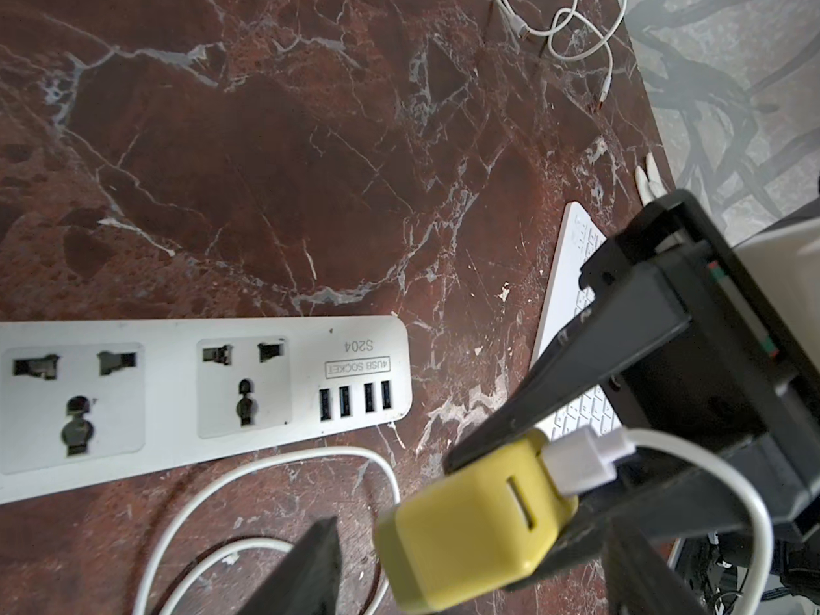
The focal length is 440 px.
Operator: How far is the power strip displaced sideways from the gripper fingers?
Options: left: 10.9 centimeters | right: 10.9 centimeters
Robot: left: 10.9 centimeters
Operator: how far forward must the claw go to be level with the power strip
Options: 11.5 centimeters | 5.7 centimeters | 23.3 centimeters | 2.8 centimeters
Robot: 5.7 centimeters
Operator: how far away is the yellow charger from the camera in this shot
Options: 10.6 centimeters | 3.0 centimeters | 5.6 centimeters | 20.0 centimeters
Robot: 10.6 centimeters
Operator: pointing line of jaws within 2 centimeters of the yellow charger
Options: No | Yes
Robot: Yes
